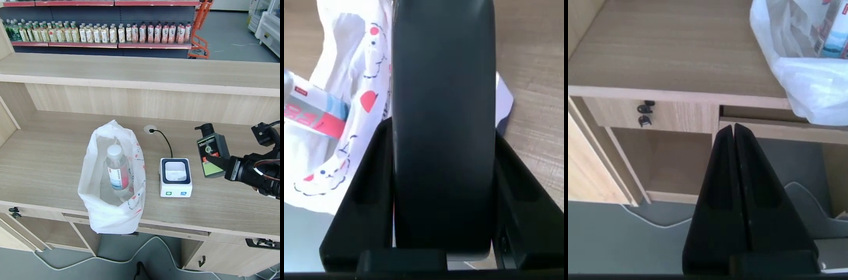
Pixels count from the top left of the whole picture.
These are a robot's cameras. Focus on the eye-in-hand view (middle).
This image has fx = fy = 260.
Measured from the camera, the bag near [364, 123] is 30 cm away.
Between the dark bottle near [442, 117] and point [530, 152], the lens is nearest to the dark bottle near [442, 117].
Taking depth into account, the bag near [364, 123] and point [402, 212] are 23 cm apart.
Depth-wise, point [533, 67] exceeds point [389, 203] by 22 cm.
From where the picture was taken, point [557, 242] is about 7 cm away.
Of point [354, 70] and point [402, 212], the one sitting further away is point [354, 70].
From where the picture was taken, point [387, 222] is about 8 cm away.
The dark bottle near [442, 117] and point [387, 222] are 4 cm apart.
